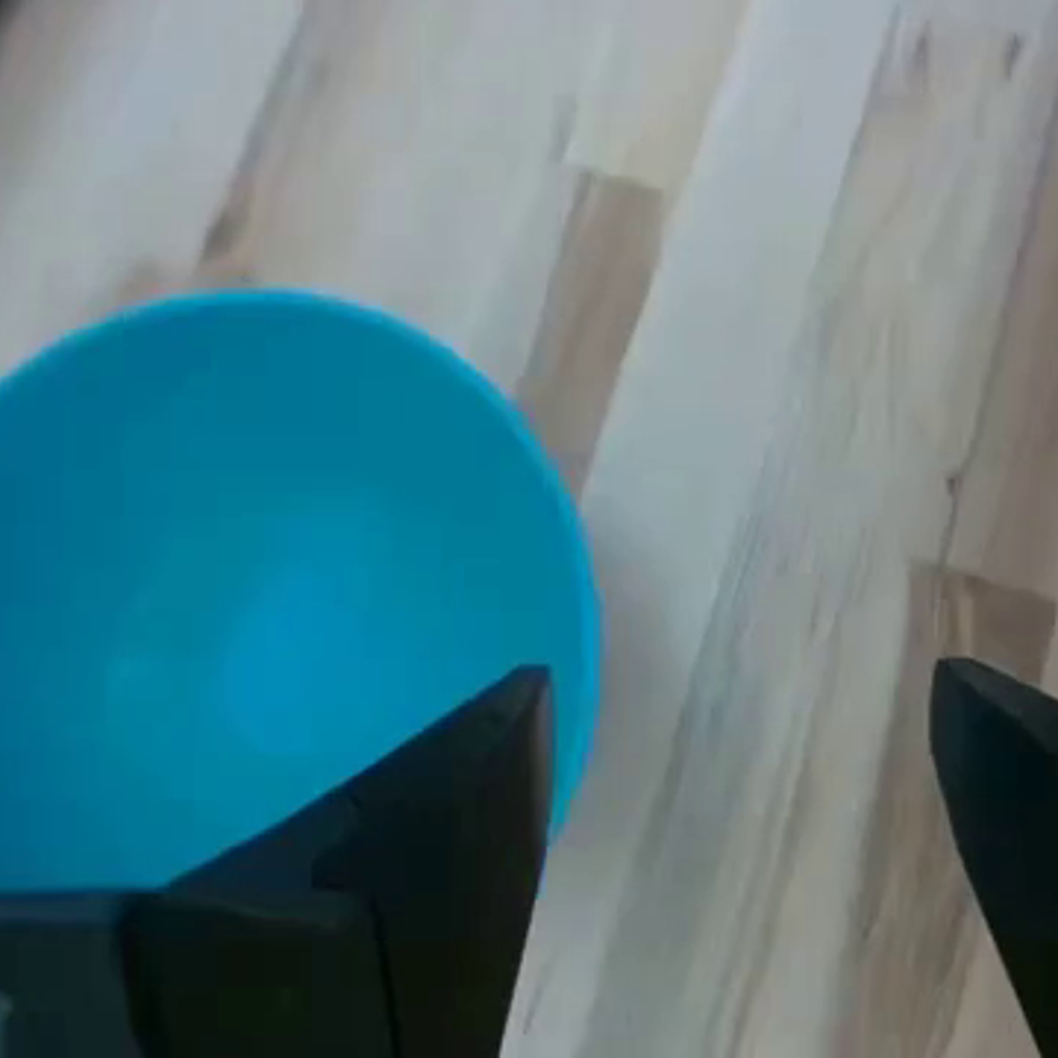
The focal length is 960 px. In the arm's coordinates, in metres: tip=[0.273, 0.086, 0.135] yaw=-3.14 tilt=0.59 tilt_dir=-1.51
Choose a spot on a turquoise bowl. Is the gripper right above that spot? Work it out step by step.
Turquoise bowl: at (216, 601)
Spot straight below the gripper: (712, 743)
Offset right in the image ≈ -0.128 m
Offset up in the image ≈ 0.036 m
Image right, in the arm's axes = (cos(yaw), sin(yaw)) = (cos(-3.14), sin(-3.14)) = (-1.000, -0.002)
Image up, in the arm's axes = (-sin(yaw), cos(yaw)) = (0.002, -1.000)
Move = offset right * image right + offset up * image up = -0.128 * (-1.000, -0.002) + 0.036 * (0.002, -1.000) = (0.128, -0.036) m
Target = tip + move = (0.273, 0.086) + (0.128, -0.036) = (0.401, 0.050) m
Length of the move = sqrt(0.128^2 + (-0.036)^2) = 0.133 m
Lined up (within 0.02 m)? 0.133 >= 0.02, so no
